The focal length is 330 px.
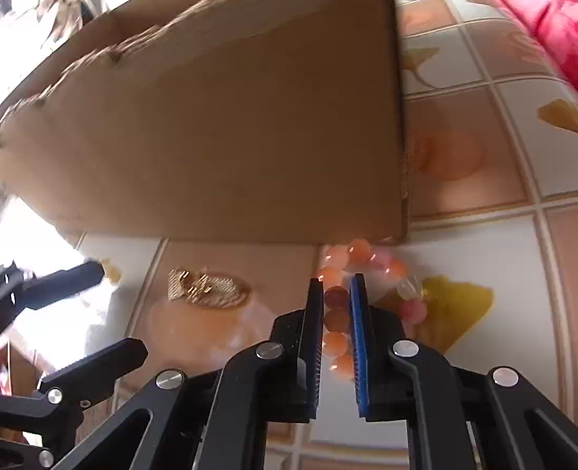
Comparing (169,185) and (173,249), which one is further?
(173,249)

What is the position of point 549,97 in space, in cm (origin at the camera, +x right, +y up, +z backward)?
(15.0, 7.9, -13.1)

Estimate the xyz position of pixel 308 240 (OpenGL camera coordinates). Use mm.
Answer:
(9, -2, -146)

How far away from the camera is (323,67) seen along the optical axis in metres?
0.072

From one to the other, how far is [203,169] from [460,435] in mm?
113

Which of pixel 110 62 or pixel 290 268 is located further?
pixel 290 268

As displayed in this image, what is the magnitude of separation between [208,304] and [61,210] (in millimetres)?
141

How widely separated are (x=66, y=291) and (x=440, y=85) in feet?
0.863

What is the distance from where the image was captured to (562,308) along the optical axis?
86 mm

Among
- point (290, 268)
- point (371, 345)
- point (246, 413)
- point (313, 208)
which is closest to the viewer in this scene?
point (246, 413)

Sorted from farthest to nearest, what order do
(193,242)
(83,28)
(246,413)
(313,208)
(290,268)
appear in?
(83,28), (193,242), (290,268), (313,208), (246,413)

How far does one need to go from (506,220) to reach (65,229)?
300mm

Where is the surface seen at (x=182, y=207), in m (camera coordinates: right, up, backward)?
(-0.050, 0.012, -0.144)

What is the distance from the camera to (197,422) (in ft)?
0.229

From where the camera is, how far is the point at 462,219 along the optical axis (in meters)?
0.126

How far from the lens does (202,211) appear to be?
0.143m

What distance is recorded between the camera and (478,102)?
0.510 ft

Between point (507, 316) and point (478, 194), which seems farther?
point (478, 194)

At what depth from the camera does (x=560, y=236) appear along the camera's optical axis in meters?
0.099

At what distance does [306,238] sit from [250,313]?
42mm

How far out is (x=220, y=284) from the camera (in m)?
0.154

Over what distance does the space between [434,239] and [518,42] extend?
186 mm

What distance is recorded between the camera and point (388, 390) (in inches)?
2.79
